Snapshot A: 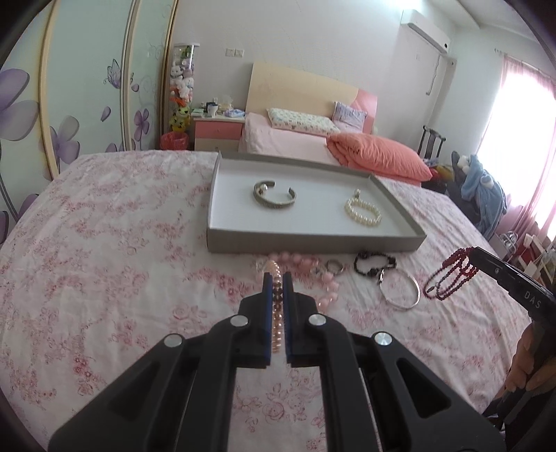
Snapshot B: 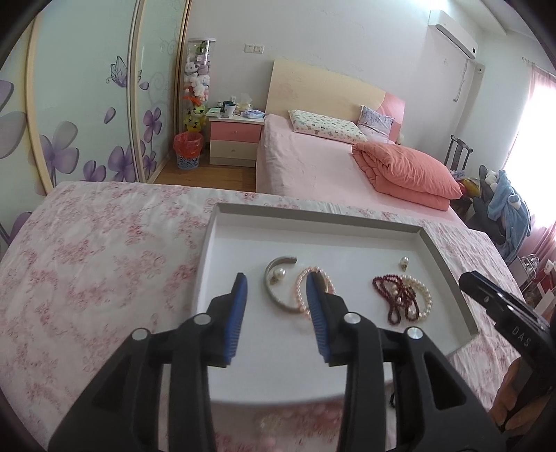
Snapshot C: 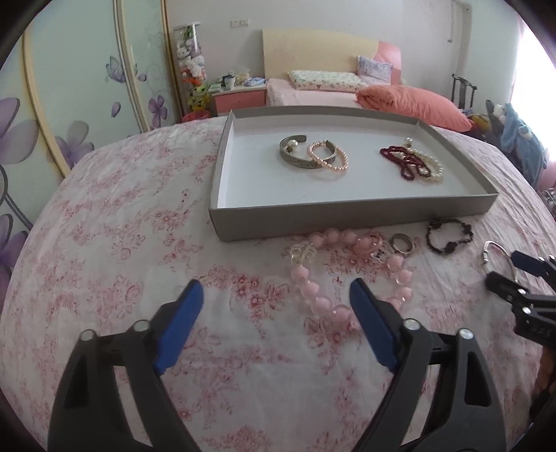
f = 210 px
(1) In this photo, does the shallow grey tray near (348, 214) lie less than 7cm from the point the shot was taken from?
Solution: No.
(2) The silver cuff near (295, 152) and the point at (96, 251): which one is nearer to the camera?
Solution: The point at (96, 251).
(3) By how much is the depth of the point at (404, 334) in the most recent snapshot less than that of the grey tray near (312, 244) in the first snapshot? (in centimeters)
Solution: 17.5cm.
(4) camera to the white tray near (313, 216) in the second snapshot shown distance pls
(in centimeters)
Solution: 26.8cm.
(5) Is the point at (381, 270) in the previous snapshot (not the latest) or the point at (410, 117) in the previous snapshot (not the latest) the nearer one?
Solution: The point at (381, 270) in the previous snapshot (not the latest).
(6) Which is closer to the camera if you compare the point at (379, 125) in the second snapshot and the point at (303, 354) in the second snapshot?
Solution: The point at (303, 354) in the second snapshot.
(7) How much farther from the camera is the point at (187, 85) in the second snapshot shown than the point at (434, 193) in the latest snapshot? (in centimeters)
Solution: 123.5cm.
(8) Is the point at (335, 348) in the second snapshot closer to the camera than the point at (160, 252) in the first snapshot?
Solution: Yes.
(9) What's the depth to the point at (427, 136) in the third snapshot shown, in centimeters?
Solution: 27.2cm.
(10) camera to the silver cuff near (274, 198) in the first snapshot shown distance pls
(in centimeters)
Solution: 32.7cm.
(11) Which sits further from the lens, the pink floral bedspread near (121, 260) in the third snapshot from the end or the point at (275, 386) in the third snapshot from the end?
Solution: The pink floral bedspread near (121, 260) in the third snapshot from the end.
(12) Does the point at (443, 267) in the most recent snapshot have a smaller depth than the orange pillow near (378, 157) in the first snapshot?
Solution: Yes.
